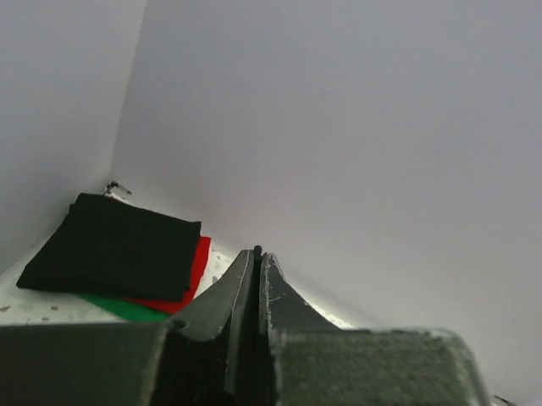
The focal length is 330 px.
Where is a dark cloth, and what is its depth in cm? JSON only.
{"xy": [112, 249], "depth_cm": 57.3}
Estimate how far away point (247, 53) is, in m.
0.547
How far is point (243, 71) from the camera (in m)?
0.564
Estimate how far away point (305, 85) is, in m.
0.553
